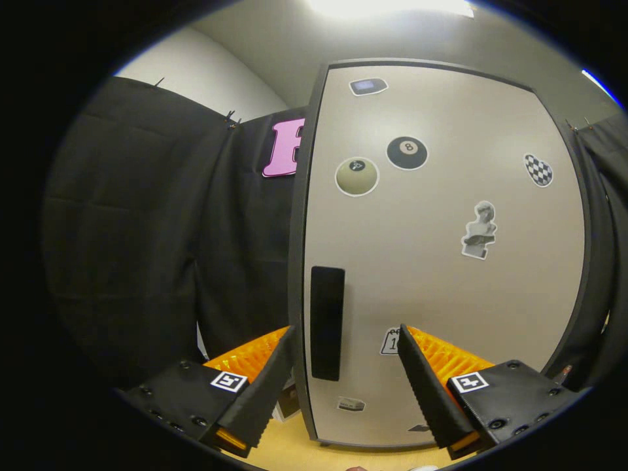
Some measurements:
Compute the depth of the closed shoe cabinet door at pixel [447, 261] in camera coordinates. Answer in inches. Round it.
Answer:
7 in
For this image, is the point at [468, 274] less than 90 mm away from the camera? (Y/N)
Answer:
N
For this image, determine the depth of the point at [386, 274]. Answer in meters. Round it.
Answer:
0.20 m
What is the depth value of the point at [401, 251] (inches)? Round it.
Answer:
8 in
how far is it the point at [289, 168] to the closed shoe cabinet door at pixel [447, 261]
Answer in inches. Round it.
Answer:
29 in
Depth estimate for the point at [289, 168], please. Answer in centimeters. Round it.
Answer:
80 cm
